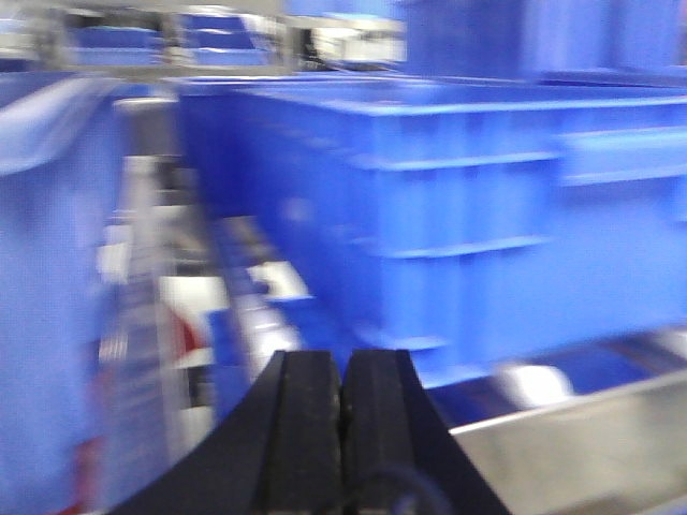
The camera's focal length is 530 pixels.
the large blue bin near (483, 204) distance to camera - 11.3 in
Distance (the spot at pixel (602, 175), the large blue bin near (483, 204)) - 2.7 in
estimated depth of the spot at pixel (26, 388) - 8.6 in
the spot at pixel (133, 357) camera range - 12.7 in
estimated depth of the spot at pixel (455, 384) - 12.5 in
